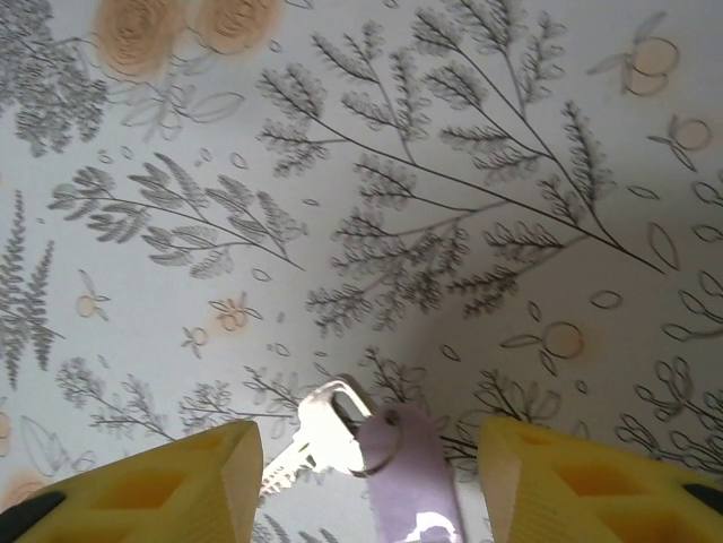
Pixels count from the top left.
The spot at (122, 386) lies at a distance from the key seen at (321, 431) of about 7.7cm.
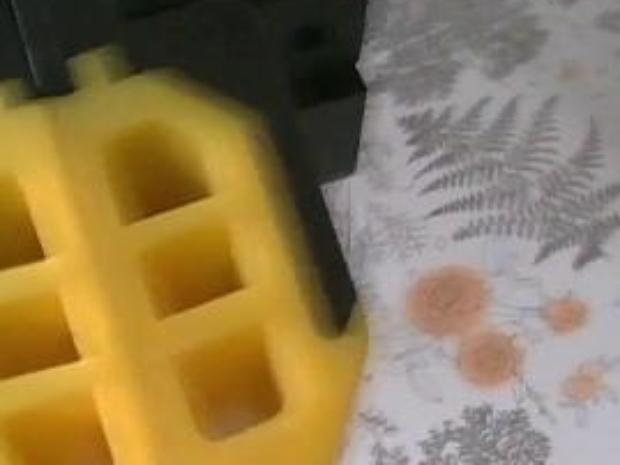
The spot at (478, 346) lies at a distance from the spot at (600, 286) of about 6.1cm.
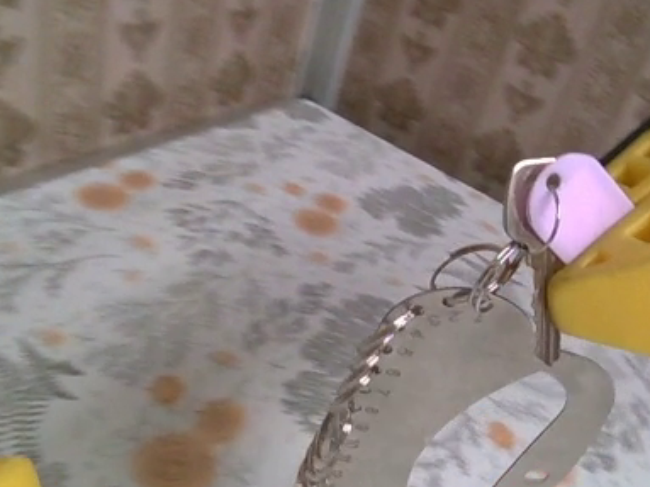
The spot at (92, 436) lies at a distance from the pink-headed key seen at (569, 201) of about 31.0cm.
